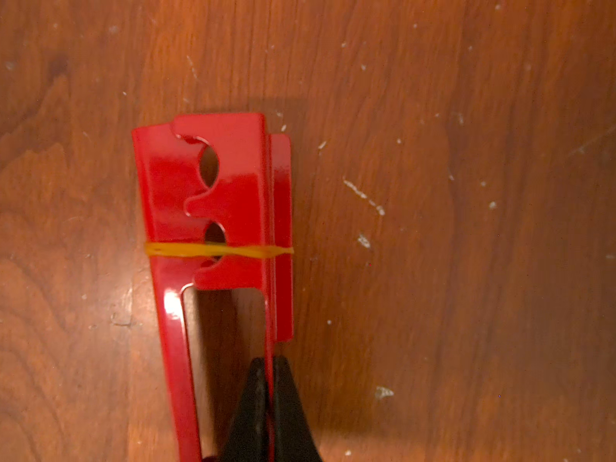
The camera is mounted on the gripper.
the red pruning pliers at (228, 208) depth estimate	7.6 cm
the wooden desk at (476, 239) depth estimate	10.7 cm
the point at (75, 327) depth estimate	9.4 cm
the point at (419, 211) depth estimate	10.4 cm
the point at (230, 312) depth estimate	9.8 cm
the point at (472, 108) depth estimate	10.3 cm
